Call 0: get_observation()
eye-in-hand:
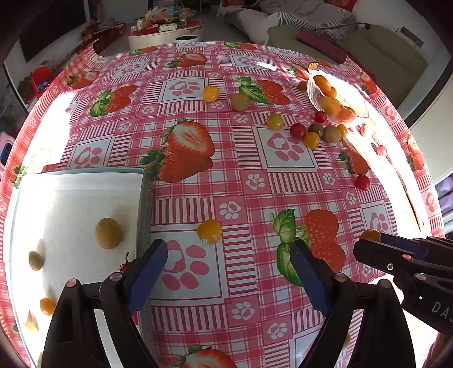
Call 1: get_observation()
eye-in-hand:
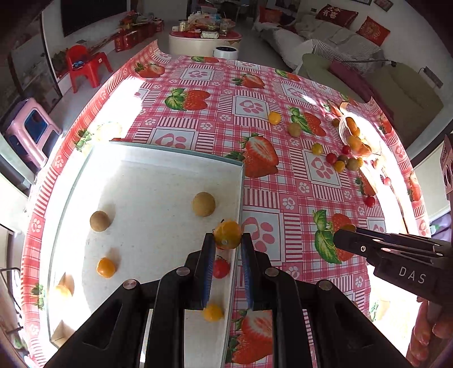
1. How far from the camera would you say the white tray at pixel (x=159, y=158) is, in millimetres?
211 millimeters.
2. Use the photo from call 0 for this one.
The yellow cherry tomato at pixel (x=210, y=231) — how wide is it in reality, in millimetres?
21 millimeters.
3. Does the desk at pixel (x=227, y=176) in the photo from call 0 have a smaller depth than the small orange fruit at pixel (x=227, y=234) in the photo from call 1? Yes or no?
No.
